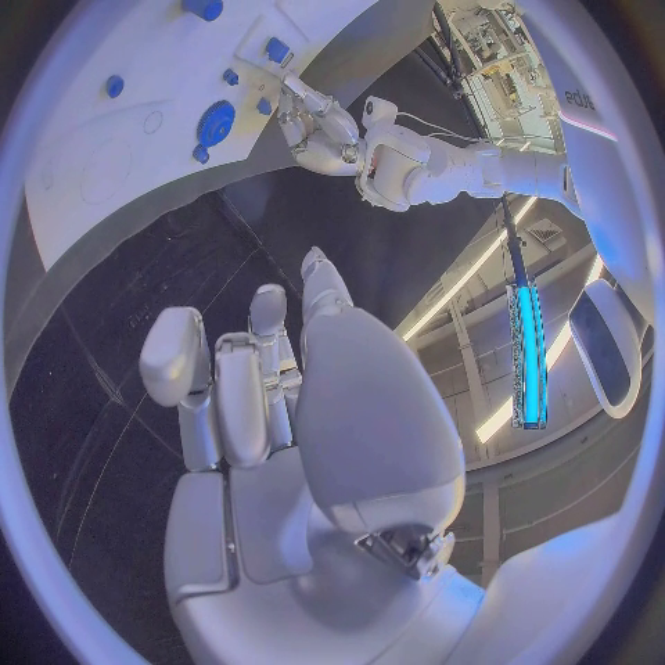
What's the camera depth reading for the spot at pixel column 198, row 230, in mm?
621 millimetres.
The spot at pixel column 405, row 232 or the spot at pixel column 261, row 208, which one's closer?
The spot at pixel column 261, row 208 is the nearer one.
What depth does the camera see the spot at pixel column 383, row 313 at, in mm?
The spot at pixel column 383, row 313 sits about 1361 millimetres away.
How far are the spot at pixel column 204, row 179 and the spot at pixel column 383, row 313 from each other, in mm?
1282 millimetres or so.
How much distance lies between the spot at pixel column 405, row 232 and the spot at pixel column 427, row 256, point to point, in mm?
Roughly 249 millimetres in a straight line.
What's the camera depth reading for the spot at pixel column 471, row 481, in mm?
1080 millimetres or so.
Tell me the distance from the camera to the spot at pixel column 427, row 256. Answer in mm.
It's roughly 1198 millimetres from the lens.
